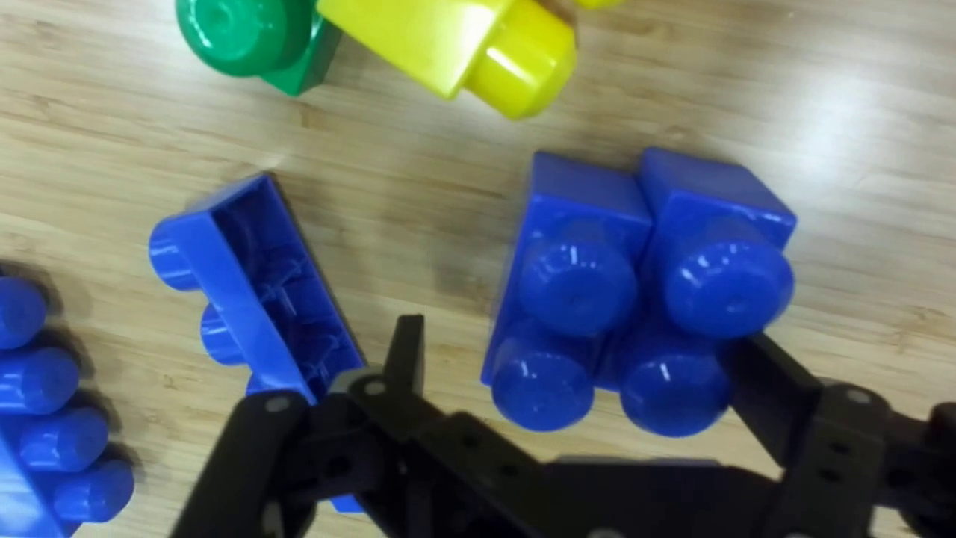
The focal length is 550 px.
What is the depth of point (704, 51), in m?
0.15
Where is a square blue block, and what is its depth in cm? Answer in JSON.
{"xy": [620, 294], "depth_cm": 12.5}
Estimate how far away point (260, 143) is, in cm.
17.9
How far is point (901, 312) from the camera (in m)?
0.18
